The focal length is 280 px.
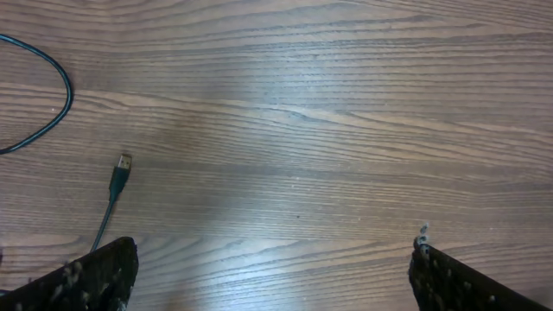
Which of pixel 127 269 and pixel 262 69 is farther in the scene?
pixel 262 69

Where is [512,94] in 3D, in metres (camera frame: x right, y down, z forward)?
(0.304, -0.079, 0.359)

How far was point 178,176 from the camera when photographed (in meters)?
0.319

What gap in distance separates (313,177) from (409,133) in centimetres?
13.2

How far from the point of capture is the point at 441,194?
36.9cm

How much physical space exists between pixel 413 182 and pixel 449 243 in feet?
0.354

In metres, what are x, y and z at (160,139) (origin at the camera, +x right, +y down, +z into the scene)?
(-0.130, -0.018, 0.310)

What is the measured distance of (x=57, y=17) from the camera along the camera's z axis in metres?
0.278

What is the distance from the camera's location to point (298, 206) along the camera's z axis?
0.345m

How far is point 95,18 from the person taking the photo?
11.14 inches

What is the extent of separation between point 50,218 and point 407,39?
455 mm

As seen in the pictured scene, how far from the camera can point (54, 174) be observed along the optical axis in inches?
11.85

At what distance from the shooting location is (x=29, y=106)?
0.288 meters

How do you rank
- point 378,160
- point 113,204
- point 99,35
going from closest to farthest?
point 99,35
point 113,204
point 378,160

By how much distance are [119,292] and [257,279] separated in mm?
293

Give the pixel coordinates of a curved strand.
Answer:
[69, 92]

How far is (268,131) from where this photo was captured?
1.065 feet

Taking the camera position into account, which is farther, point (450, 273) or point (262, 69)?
point (262, 69)
